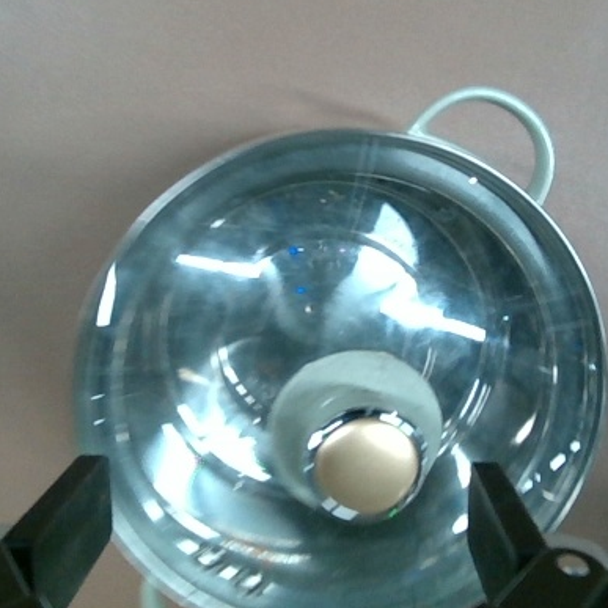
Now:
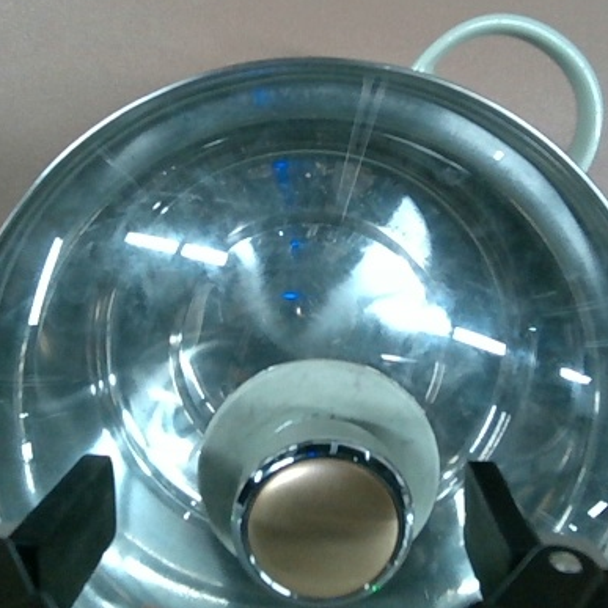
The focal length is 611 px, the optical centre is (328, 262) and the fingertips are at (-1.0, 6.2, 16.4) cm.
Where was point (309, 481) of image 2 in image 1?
[355, 436]
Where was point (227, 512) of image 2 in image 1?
[296, 463]
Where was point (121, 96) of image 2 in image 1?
[160, 135]
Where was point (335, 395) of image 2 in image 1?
[367, 375]
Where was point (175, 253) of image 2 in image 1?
[218, 271]
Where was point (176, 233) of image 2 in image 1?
[219, 254]
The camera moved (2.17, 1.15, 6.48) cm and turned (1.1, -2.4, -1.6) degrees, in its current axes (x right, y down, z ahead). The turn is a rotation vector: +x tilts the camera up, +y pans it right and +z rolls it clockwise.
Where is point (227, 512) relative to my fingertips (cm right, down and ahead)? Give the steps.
Same point in image 1: (296, 463)
Lens distortion: small
With the camera's turn undone = (296, 463) rotated by (-1.1, 2.4, 1.6) degrees = (316, 475)
Shift in x = 316 − 227 = 89 px
Pixels from centre = 316 − 328 = -12 px
Depth = (focal length × move right − pixels from centre × move ahead) ÷ shift = (611 × 2.17 − (-12) × 6.48) ÷ 89 = (1325.87 − (-77.76)) ÷ 89 = 1403.63 ÷ 89 = 15.8 cm
Right of the camera = (x − centre x) × depth ÷ focal length = (227 − 328) × 15.8 ÷ 611 = -2.6 cm
Down from the camera = (y − centre y) × depth ÷ focal length = (512 − 262) × 15.8 ÷ 611 = 6.5 cm
Offset = (right, down, depth) − fingertips = (-2.6, 6.5, 15.8) − (-1.0, 6.2, 16.4) = (-1.6, 0.3, -0.6) cm
Between the fingers? yes
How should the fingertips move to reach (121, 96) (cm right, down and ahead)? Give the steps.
Same point in image 1: (160, 135)
Lens distortion: small
With the camera's turn undone = (160, 135) rotated by (-1.1, 2.4, 1.6) degrees = (191, 144)
Shift in x = 191 − 121 = 70 px
Pixels from centre = 191 − 328 = -137 px
Depth = (focal length × move right − pixels from centre × move ahead) ÷ shift = (611 × 2.17 − (-137) × 6.48) ÷ 70 = (1325.87 − (-887.76)) ÷ 70 = 2213.63 ÷ 70 = 31.6 cm
Right of the camera = (x − centre x) × depth ÷ focal length = (121 − 328) × 31.6 ÷ 611 = -10.7 cm
Down from the camera = (y − centre y) × depth ÷ focal length = (96 − 262) × 31.6 ÷ 611 = -8.6 cm
Offset = (right, down, depth) − fingertips = (-10.7, -8.6, 31.6) − (-1.0, 6.2, 16.4) = (-9.7, -14.8, 15.2) cm
Between the fingers? no
